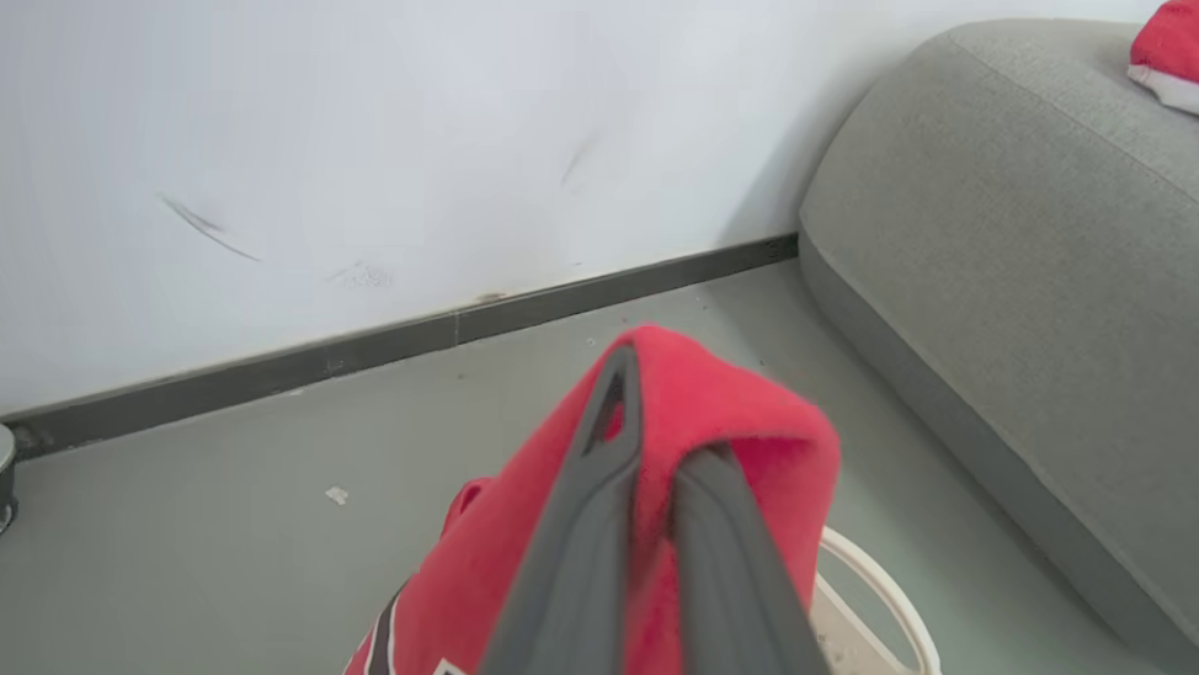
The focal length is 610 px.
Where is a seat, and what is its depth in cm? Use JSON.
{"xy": [1103, 283], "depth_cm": 40.3}
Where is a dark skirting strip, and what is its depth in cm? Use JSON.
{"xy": [489, 320], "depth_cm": 54.7}
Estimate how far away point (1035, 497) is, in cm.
48.3
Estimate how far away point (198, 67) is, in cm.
29.8
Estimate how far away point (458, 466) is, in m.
0.455
